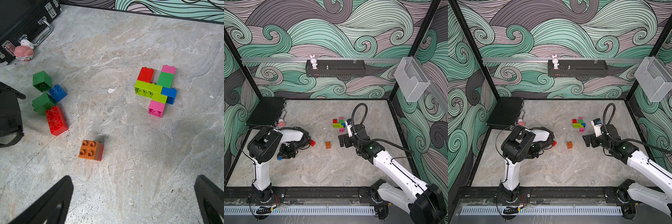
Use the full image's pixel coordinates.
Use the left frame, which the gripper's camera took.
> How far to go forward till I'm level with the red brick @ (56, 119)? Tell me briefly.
The red brick @ (56, 119) is 19.0 cm ahead.
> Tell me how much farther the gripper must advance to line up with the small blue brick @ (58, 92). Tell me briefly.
Estimated 25.1 cm.
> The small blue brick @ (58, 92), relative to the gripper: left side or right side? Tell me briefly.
Left, no doubt.
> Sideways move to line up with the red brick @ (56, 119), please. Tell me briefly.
Roughly 17.7 cm left for the red brick @ (56, 119).
